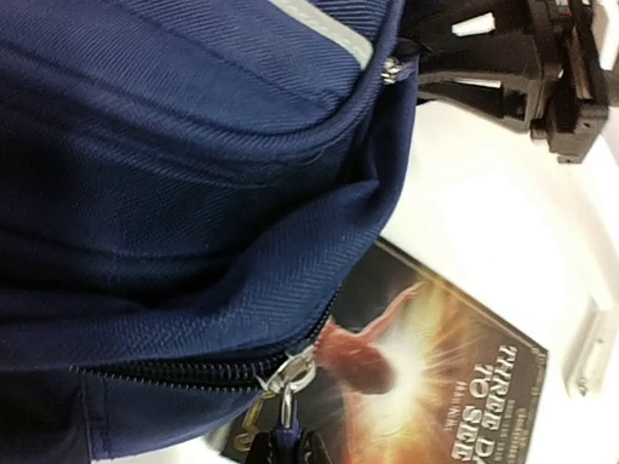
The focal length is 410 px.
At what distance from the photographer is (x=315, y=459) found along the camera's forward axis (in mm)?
76

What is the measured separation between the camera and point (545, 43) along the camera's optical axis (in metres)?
0.142

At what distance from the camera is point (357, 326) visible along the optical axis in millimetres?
215

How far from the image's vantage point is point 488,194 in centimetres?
30.6

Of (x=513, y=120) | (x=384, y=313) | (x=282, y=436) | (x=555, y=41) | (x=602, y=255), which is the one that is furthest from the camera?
(x=602, y=255)

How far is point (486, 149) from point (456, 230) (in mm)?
97

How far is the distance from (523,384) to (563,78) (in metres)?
0.207

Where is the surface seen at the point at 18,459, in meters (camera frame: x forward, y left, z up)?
(0.110, 0.107, -0.085)

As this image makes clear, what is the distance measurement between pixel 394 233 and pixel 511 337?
0.384 ft

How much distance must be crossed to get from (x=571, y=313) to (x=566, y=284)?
0.087 ft

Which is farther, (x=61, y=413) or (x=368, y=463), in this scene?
(x=368, y=463)

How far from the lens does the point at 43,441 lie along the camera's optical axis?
0.381 ft

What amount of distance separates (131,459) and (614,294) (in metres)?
0.462

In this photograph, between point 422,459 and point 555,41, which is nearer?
point 555,41

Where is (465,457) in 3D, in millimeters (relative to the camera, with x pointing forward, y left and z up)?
(212, -96, -135)

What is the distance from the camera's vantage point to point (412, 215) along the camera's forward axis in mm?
264

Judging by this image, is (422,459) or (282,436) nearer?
(282,436)

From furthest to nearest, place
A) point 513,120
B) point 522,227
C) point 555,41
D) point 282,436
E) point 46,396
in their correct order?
point 522,227 → point 513,120 → point 555,41 → point 46,396 → point 282,436

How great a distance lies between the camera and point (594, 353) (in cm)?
29.1

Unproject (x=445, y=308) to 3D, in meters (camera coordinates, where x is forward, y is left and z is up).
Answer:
(0.244, -0.084, -0.047)

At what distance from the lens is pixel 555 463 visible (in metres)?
0.254

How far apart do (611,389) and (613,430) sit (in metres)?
0.094

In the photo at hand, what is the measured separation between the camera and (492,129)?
340mm
